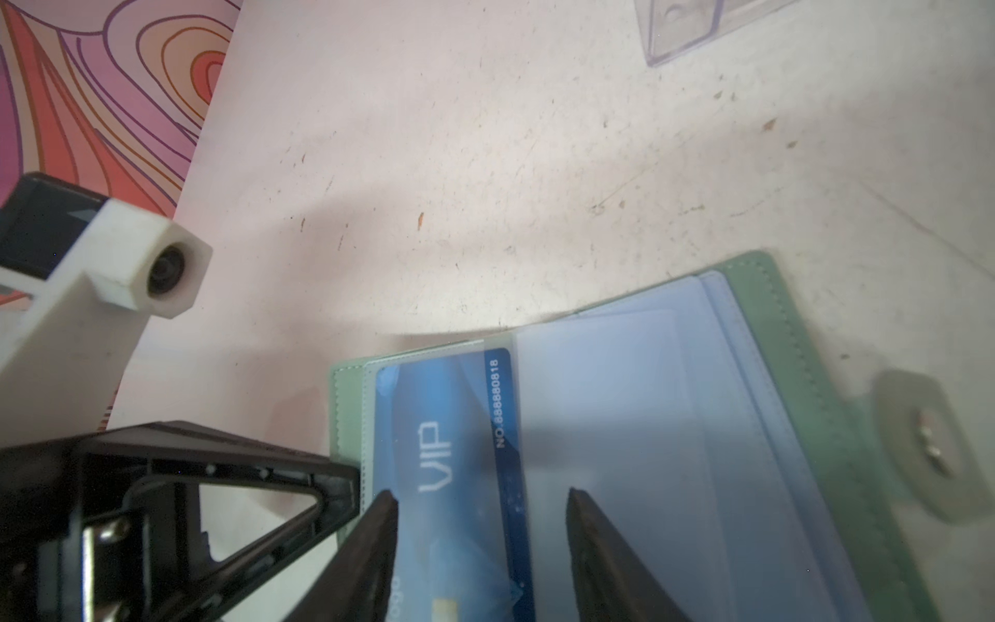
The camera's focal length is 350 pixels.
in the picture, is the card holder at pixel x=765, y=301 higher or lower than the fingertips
Higher
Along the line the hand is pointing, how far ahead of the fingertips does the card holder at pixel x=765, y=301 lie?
1.1 in
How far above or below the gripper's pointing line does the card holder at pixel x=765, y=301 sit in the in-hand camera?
Up by 1.8 in
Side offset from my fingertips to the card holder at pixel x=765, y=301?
Right by 3.3 in
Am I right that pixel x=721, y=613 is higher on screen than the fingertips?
No
